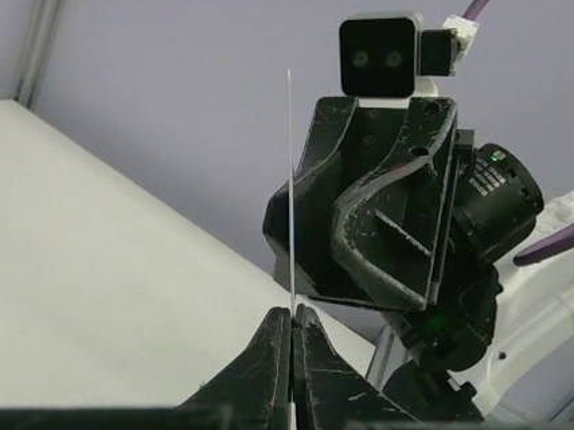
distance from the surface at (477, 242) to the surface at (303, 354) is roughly 0.24 m
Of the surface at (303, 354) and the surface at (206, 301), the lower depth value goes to the surface at (303, 354).
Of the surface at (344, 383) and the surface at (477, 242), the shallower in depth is the surface at (344, 383).
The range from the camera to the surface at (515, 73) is 0.70 m.
